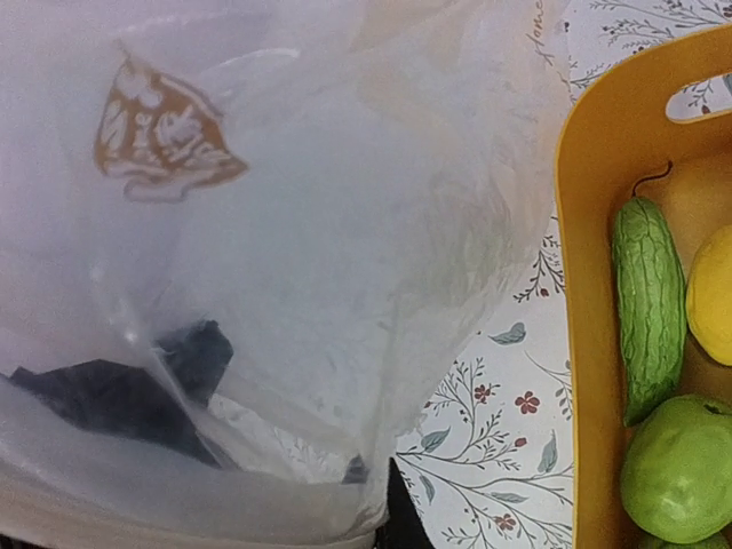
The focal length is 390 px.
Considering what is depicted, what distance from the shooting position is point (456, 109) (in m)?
0.175

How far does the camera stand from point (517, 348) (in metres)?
0.255

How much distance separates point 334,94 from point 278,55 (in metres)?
0.040

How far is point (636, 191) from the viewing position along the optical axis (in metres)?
0.195

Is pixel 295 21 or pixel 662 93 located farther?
pixel 295 21

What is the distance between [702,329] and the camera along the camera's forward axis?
0.449ft

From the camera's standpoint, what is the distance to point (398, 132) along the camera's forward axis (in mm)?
171

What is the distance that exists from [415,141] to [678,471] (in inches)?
7.70

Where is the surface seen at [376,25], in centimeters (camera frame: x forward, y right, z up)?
(17.3, 0.5, 12.6)

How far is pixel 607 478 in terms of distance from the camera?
144 millimetres

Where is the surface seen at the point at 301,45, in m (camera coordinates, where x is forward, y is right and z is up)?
(0.176, -0.034, 0.117)

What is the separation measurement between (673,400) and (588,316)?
3.06 inches

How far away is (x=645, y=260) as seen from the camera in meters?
0.170

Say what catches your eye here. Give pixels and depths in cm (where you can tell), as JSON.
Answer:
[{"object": "zipper", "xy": [172, 509]}, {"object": "lemon", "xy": [711, 295]}, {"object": "green cucumber", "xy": [649, 303], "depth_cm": 16.6}, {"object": "green round fruit", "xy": [681, 463], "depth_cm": 11.9}]

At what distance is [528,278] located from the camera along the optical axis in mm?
255

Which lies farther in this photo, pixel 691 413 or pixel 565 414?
pixel 565 414

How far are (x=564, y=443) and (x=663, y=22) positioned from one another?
315 millimetres

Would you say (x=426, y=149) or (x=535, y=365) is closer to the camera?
(x=426, y=149)
